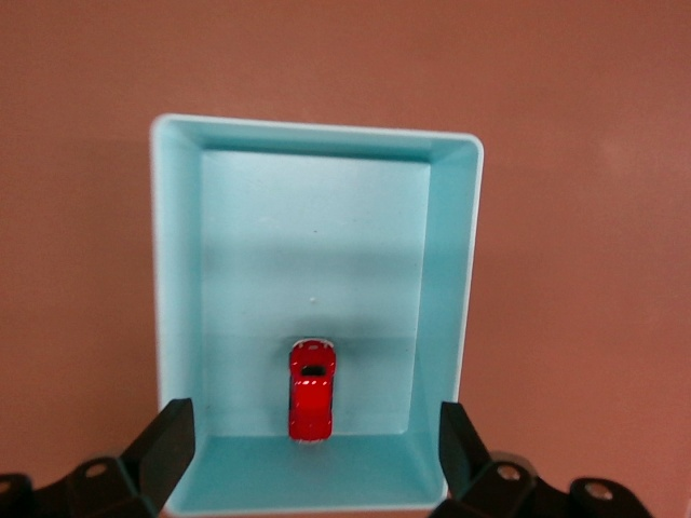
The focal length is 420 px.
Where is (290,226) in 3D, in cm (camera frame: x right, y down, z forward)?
(-5.5, -3.3, 40.5)

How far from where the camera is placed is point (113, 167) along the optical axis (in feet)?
1.241

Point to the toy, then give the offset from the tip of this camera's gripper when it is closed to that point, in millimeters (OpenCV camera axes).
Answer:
(311,390), offset (-23, 60, 223)

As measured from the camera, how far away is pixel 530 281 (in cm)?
44.3

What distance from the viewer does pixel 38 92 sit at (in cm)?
36.1

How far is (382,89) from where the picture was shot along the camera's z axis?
0.393 meters

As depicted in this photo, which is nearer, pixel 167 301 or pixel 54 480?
pixel 167 301

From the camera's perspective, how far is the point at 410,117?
1.312 ft

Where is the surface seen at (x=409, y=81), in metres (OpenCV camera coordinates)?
(0.058, -0.170, 0.394)

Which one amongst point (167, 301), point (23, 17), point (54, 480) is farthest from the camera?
point (54, 480)

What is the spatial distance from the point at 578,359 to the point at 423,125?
1.020 feet

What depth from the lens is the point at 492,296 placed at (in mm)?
441

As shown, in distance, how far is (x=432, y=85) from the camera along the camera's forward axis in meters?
0.397

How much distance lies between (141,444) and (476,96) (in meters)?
0.400

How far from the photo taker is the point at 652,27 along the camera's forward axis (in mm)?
410

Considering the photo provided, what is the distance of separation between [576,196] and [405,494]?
334 mm

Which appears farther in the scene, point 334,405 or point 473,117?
point 334,405

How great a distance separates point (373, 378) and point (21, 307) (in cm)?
34.7
